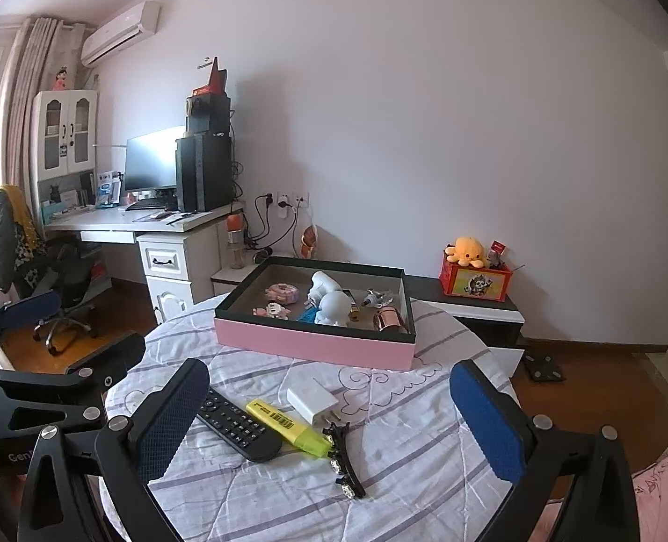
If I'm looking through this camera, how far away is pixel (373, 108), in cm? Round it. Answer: About 124 cm
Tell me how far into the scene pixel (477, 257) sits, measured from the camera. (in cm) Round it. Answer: About 120 cm
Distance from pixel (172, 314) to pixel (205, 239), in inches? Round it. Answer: About 16 in
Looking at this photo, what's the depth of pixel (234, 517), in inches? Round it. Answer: About 6 in
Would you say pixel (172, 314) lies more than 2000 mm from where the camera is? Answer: No
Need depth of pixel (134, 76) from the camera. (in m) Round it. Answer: About 1.33 m
